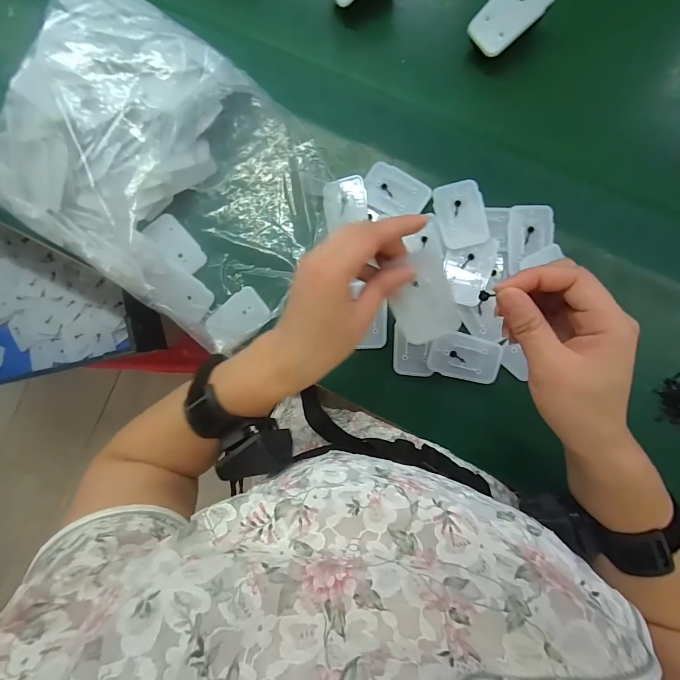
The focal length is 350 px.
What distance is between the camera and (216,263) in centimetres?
38.7

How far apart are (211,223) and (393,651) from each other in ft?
1.256

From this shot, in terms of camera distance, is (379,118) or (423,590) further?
(379,118)

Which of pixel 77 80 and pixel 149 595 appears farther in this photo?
pixel 77 80

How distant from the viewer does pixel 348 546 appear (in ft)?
0.624

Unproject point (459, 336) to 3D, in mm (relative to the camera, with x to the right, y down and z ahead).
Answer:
(123, -4, 356)

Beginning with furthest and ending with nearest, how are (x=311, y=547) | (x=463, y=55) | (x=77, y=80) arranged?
(x=463, y=55), (x=77, y=80), (x=311, y=547)

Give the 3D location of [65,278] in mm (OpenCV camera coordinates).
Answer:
(-513, -115, 651)

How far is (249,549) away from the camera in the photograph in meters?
0.184

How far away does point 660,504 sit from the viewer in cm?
22.8

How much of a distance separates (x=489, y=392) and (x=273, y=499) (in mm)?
285

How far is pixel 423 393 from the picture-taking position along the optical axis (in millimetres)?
441

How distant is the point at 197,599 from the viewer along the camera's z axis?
5.96 inches

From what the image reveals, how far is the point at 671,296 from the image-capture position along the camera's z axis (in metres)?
0.325

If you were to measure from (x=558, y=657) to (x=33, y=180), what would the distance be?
556mm

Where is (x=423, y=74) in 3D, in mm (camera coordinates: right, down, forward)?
(91, -290, 380)

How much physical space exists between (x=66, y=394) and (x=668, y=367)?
5.117 feet

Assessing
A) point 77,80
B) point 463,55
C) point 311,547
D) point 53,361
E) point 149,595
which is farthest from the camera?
point 53,361

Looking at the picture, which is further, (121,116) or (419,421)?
(419,421)

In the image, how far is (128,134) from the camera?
1.103 ft

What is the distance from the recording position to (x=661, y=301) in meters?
0.328

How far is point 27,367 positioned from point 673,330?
987mm

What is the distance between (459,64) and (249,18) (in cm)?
23.5
